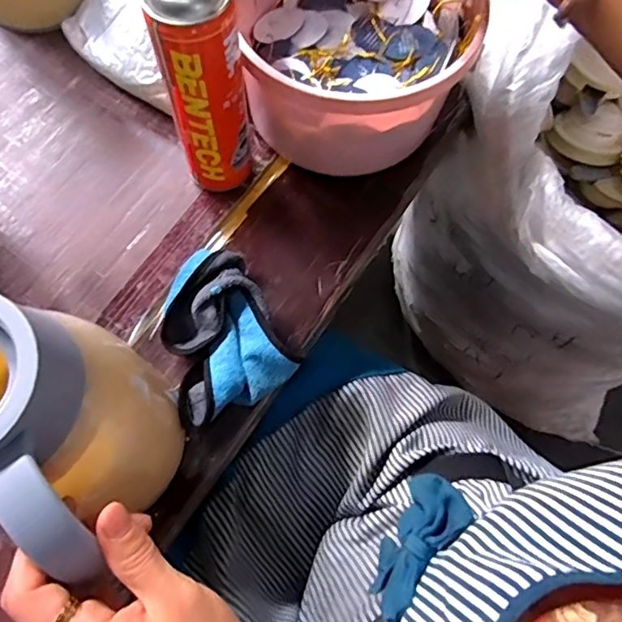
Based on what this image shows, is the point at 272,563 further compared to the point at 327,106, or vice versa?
the point at 272,563

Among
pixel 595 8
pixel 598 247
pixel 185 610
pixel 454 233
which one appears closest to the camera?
pixel 185 610

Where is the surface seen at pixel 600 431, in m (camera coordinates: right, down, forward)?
(0.612, 0.254, 1.199)

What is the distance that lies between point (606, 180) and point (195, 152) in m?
0.461

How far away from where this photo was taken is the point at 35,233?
1.699 ft

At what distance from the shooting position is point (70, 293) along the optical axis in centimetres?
50.6

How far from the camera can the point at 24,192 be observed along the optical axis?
0.532 meters

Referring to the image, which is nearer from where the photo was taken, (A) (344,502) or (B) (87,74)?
(A) (344,502)

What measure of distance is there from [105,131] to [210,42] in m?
0.235

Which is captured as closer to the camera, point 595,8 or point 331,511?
point 595,8

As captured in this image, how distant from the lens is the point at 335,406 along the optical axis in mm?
532

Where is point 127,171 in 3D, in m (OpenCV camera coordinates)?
(-0.189, -0.143, 0.544)

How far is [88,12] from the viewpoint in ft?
1.852

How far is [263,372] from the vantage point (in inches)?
18.13

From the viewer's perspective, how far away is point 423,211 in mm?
786

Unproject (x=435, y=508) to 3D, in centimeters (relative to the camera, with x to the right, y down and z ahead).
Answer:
(7.5, 11.9, 33.9)

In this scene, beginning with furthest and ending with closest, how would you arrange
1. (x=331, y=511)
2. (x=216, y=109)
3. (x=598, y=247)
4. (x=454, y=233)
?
(x=454, y=233)
(x=331, y=511)
(x=598, y=247)
(x=216, y=109)

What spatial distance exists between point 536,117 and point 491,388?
0.615 metres

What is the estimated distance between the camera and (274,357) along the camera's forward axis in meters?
0.452

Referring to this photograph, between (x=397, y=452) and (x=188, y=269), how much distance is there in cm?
26.0

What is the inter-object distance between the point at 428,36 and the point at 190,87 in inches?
9.81

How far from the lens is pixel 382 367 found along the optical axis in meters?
0.558

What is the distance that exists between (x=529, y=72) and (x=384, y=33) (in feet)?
0.466
